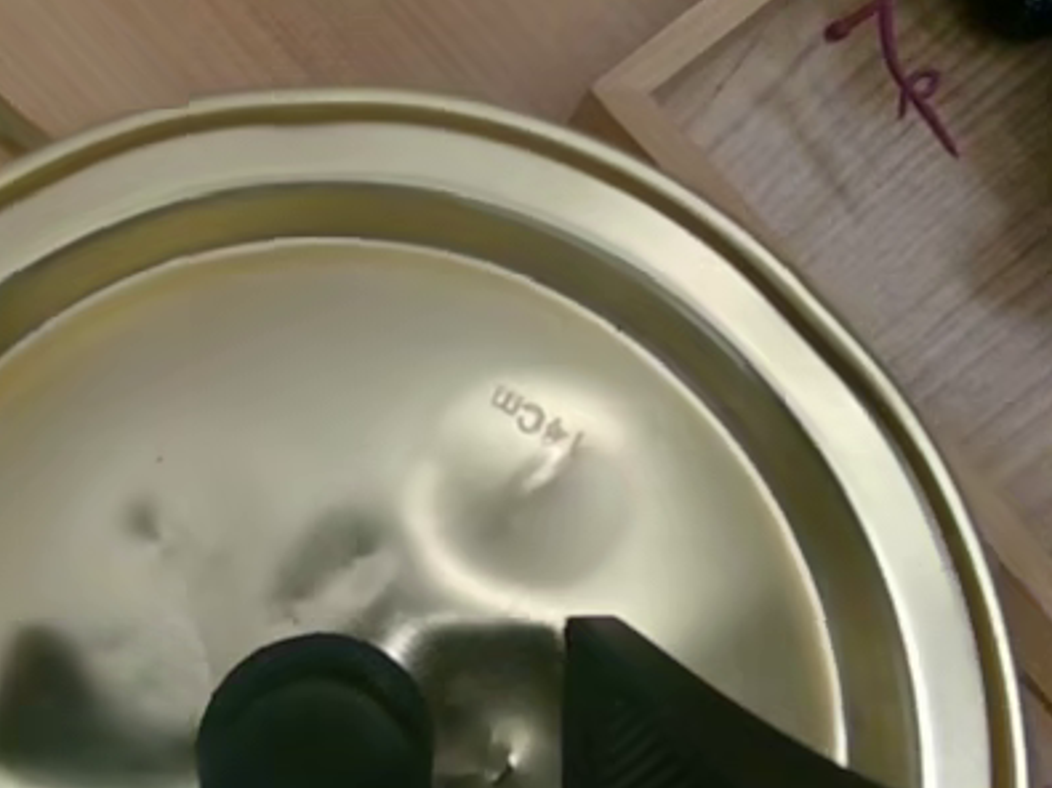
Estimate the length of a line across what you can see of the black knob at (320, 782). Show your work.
True size ≈ 2.3 cm
Opposite edges: (198, 782), (432, 782)
Size in pixels = 432 − 198 = 234 px
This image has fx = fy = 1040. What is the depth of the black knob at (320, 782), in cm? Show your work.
Distance from the camera = focal length × true size / size in pixels = 1040 × 2.3 / 234 = 10.2 cm
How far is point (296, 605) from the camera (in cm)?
12.7
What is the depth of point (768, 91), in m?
0.205
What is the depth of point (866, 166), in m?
0.204
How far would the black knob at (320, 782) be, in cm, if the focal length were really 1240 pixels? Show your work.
Distance from the camera = focal length × true size / size in pixels = 1240 × 2.3 / 234 = 12.2 cm
